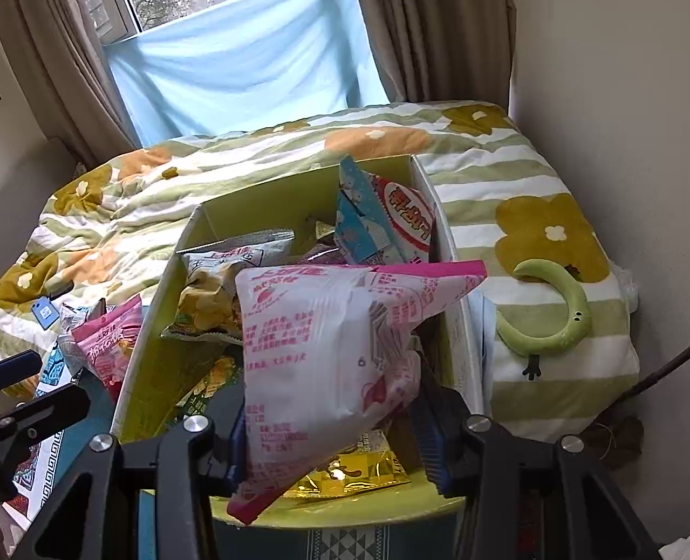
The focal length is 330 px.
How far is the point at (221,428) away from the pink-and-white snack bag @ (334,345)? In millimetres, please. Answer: roughly 38 mm
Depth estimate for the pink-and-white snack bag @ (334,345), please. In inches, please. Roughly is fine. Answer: 3 in, roughly.
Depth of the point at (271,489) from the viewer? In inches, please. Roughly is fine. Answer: Its depth is about 3 in.
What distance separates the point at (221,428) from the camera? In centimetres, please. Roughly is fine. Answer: 8 cm, roughly.
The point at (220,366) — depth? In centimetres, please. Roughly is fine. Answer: Estimated at 26 cm.
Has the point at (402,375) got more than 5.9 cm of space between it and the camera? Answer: yes
